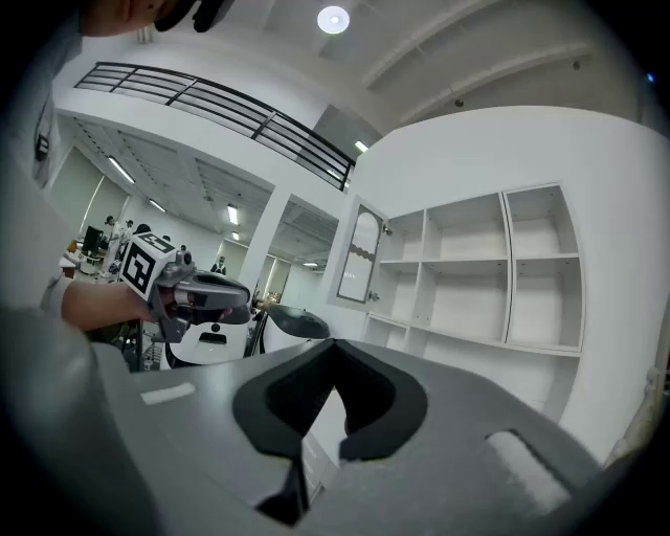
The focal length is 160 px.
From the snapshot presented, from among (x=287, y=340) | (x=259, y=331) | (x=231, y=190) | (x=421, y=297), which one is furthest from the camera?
(x=231, y=190)

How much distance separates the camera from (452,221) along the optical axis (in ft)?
2.572

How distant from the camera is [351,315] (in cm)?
133.8

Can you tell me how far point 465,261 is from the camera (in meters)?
0.560

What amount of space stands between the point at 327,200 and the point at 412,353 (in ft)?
6.358

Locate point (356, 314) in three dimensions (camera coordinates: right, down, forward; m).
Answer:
(0.174, 0.417, 1.290)

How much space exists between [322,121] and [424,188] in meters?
3.407

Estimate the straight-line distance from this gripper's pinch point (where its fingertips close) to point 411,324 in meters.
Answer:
0.703

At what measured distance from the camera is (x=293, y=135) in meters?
1.976

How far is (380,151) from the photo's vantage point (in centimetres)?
183.0

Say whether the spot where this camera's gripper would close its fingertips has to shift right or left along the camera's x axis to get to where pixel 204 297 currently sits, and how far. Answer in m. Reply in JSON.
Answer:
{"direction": "left", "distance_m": 0.170}

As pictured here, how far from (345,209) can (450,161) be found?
1360mm

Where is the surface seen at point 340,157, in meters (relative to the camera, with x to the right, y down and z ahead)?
(0.085, -1.809, 2.371)

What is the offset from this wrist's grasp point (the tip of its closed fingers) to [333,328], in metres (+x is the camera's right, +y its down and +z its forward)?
(-0.015, 0.565, 1.380)

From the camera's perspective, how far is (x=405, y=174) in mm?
1306

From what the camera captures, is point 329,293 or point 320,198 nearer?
point 329,293

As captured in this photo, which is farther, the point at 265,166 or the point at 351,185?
the point at 351,185

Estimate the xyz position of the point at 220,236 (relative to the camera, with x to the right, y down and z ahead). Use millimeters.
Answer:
(-3642, -914, 4329)

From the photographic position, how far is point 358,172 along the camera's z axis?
2129 millimetres

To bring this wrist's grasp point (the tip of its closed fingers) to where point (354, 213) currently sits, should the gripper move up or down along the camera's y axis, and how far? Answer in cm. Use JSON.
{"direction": "up", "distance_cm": 34.7}

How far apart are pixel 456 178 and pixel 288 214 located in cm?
234.6

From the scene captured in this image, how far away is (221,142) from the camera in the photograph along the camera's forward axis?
1.322m

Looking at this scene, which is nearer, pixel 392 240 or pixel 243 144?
pixel 392 240

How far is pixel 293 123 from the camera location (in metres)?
1.904

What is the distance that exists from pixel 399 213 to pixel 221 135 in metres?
2.167

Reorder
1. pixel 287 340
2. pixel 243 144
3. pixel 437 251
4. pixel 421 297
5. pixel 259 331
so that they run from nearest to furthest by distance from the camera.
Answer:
1. pixel 421 297
2. pixel 437 251
3. pixel 287 340
4. pixel 259 331
5. pixel 243 144

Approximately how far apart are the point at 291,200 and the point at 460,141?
1.904 m
